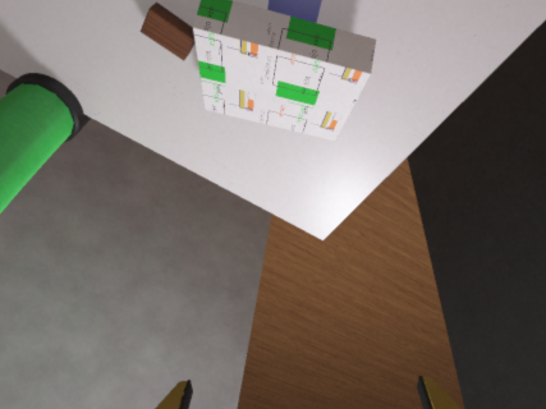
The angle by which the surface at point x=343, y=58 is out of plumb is 33 deg.
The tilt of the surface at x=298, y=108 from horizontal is 33 deg.
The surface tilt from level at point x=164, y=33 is 0 deg.
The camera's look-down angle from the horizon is 50 deg.
